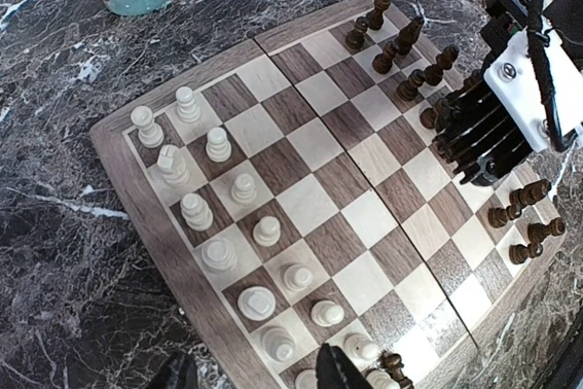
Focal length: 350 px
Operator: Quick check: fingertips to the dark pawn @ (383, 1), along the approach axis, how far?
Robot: About 21.7cm, forward only.
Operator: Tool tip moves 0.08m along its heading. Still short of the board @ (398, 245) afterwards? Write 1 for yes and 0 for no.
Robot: 1
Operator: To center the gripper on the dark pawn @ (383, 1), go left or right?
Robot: Pretty sure it's right.
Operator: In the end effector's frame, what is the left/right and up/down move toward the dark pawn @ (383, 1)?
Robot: Move the gripper 10.3cm to the right and 11.6cm up.
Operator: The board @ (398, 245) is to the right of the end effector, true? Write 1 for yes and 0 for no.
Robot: 1
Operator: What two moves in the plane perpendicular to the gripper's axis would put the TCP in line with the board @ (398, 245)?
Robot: To line the gripper up with the board @ (398, 245) in its own frame, it should move 9.4cm to the right and 3.9cm down.
